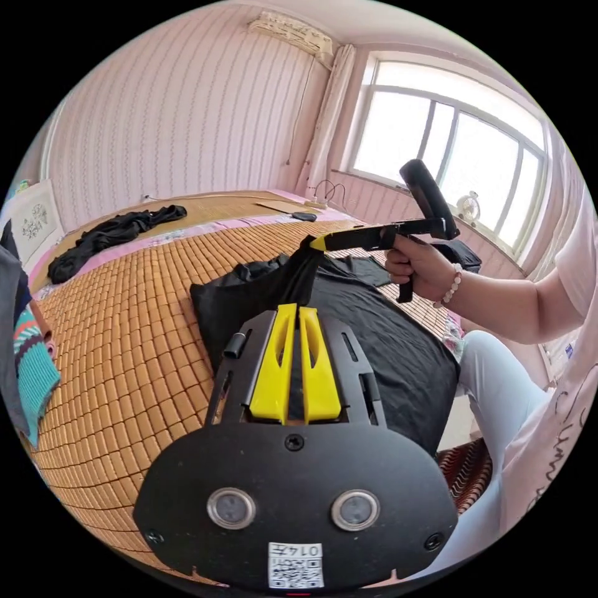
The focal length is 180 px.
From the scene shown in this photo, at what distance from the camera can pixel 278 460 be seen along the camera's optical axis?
4.0 cm

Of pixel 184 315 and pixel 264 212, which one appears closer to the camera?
pixel 184 315

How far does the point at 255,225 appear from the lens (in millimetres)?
808

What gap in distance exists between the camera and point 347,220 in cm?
127.9

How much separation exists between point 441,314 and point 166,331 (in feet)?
2.794

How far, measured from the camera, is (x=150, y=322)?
0.291 m

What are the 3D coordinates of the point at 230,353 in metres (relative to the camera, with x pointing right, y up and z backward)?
(-0.034, -0.024, -0.080)

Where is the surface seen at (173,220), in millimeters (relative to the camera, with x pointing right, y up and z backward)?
(-687, 456, -738)

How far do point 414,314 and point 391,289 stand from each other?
12.5 cm

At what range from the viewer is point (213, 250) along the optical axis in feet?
1.824

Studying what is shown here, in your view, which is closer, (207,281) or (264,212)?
(207,281)

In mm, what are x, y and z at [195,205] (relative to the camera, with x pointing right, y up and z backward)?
(-749, 711, -1000)

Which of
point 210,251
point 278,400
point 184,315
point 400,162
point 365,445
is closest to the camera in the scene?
point 365,445

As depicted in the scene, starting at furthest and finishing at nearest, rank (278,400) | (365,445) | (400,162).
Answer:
1. (400,162)
2. (278,400)
3. (365,445)

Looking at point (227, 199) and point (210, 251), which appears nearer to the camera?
point (210, 251)

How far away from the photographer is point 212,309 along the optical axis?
1.132 feet

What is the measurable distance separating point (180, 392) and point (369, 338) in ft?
1.279

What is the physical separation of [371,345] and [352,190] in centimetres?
210.5

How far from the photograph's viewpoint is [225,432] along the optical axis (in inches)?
1.83

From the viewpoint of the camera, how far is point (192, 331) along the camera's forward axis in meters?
0.308

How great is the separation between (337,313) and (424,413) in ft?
1.009

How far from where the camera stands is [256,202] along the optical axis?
117.7 cm
